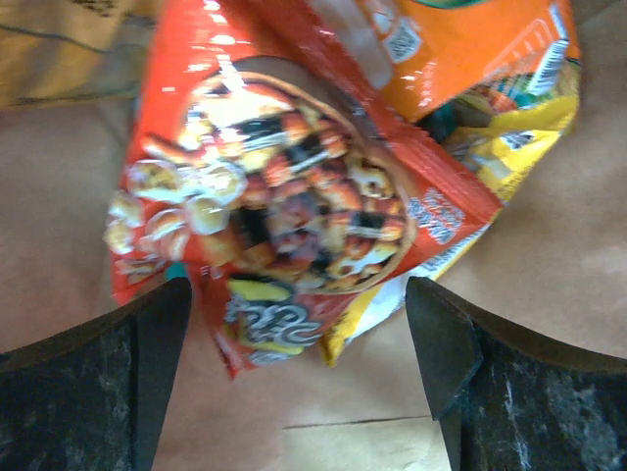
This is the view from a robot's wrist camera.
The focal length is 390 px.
**Which one is more distant from the lens: pixel x=221, y=109 or pixel x=266, y=313?**
pixel x=266, y=313

**How far into the scene is the red snack packet at x=284, y=206, counting from the camera? Use cm. Just the number. It may not be in the frame, in which case answer null.**
10.2

**For this image, determine the depth of pixel x=503, y=45. Use cm. Just the number.**
11.7

